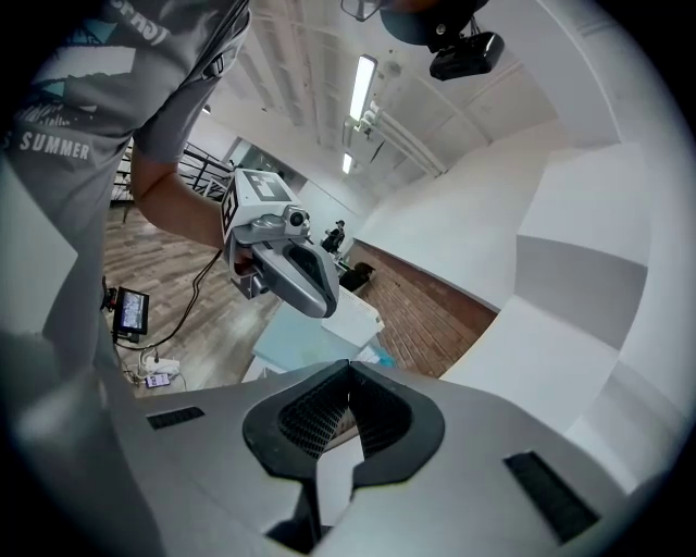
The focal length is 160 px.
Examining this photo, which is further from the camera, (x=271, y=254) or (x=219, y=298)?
(x=219, y=298)

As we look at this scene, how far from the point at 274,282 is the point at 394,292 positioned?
1.492m

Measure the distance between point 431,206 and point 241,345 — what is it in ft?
7.660

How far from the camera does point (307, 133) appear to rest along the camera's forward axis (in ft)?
13.755

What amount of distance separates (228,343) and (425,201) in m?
2.557

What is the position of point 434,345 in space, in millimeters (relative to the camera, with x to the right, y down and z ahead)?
(478, 362, 842)

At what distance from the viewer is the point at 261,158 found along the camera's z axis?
4.436 m

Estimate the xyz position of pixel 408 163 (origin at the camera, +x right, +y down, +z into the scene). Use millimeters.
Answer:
(1084, -2179, 2593)

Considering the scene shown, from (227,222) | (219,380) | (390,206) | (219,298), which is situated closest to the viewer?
(227,222)

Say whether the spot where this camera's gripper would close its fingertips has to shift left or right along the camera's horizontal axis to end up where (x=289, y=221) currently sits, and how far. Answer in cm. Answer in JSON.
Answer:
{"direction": "left", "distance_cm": 6.8}

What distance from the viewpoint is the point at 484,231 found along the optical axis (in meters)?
0.784

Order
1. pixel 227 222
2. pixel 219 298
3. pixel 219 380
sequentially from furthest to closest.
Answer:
1. pixel 219 298
2. pixel 219 380
3. pixel 227 222

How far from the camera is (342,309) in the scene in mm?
997

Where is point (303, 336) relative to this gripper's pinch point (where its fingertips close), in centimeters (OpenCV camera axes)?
(-21.8, 22.0, 67.0)

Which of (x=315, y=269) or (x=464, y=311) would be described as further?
(x=464, y=311)

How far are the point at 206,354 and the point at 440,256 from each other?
1.846 metres

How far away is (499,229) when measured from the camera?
68.8cm

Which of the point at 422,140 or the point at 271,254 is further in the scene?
the point at 422,140

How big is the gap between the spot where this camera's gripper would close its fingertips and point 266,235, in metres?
0.157

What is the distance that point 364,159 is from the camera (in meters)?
2.880

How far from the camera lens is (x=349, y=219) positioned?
531.5 cm

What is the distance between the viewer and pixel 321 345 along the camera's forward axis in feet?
2.634

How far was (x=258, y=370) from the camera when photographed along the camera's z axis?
1.862 feet

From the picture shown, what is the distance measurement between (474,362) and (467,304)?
1.487ft

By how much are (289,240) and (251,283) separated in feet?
0.260

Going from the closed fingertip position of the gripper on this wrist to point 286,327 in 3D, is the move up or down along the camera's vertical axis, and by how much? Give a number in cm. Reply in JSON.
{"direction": "down", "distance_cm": 17.0}

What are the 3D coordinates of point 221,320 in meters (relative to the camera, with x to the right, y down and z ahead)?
(-1.194, 0.363, 1.292)
